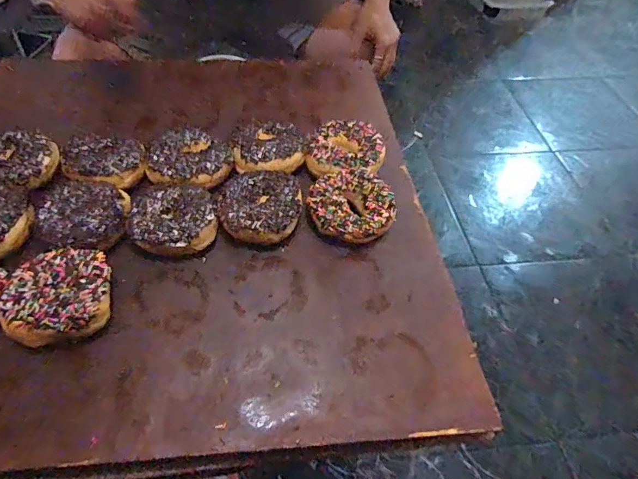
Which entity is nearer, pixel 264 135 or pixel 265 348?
pixel 265 348

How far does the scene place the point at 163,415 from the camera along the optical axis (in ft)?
1.140

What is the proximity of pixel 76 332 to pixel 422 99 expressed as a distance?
4.415 ft

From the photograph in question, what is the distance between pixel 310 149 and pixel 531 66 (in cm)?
154.4

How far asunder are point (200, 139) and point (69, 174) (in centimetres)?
15.5

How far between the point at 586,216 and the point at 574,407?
540 millimetres

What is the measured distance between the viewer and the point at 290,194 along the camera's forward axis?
0.456m

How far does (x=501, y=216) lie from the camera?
3.804 ft

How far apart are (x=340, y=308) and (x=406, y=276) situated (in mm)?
81

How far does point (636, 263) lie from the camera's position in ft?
3.406

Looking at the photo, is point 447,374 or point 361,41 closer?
point 447,374

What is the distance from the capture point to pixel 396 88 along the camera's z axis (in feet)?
4.746

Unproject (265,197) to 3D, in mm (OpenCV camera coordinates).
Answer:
(-60, -45, 453)

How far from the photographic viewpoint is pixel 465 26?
5.913 feet

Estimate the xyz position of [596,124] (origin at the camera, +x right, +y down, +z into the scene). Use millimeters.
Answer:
(911, -381, 1471)

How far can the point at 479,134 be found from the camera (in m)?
1.388

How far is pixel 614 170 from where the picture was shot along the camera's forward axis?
4.293ft

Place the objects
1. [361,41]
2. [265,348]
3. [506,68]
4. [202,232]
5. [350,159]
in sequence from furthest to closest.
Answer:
[506,68] > [361,41] > [350,159] > [202,232] > [265,348]

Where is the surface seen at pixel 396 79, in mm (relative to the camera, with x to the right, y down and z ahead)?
(263, -553, 1480)

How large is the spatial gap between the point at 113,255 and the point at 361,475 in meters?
0.591

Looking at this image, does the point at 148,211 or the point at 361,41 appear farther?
the point at 361,41

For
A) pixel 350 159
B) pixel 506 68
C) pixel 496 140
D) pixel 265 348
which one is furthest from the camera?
pixel 506 68

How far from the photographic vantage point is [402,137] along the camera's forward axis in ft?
4.337
